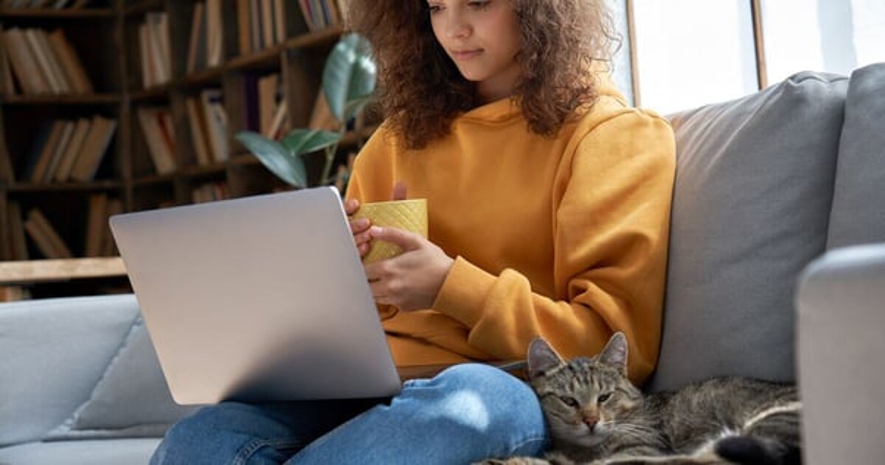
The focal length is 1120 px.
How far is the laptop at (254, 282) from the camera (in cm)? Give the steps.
Edges: (110, 220), (400, 387)
Real span ≈ 38.9 cm
Span in pixels = sqrt((400 - 110)^2 + (387 - 220)^2) = 335 px
Distance from the camera = focal length * real span / span in pixels = 1120 * 38.9 / 335 = 130.1 cm
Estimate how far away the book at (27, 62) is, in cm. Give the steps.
Edges: (7, 30), (38, 94)
Real span ≈ 33.2 cm
Span in pixels = sqrt((38 - 7)^2 + (94 - 30)^2) = 71 px
Distance from the camera = focal length * real span / span in pixels = 1120 * 33.2 / 71 = 523.7 cm
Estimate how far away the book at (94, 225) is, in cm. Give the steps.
Edges: (98, 193), (93, 257)
Real span ≈ 31.0 cm
Span in pixels = sqrt((98 - 93)^2 + (257 - 193)^2) = 64 px
Distance from the camera = focal length * real span / span in pixels = 1120 * 31.0 / 64 = 542.5 cm
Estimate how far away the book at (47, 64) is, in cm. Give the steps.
Edges: (32, 28), (61, 92)
Real span ≈ 33.0 cm
Span in pixels = sqrt((61 - 32)^2 + (92 - 28)^2) = 70 px
Distance from the camera = focal length * real span / span in pixels = 1120 * 33.0 / 70 = 528.0 cm
